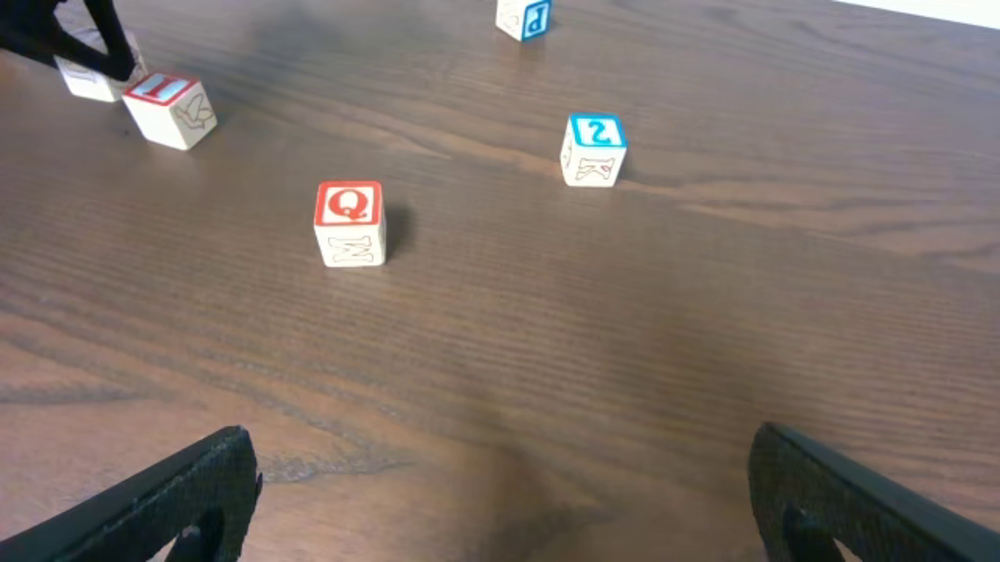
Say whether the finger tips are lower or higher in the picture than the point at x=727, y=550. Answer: higher
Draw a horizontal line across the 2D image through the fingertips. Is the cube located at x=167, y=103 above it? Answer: yes
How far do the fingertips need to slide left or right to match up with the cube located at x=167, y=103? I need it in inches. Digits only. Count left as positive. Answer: 7
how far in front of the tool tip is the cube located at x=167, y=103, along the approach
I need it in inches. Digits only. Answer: 9
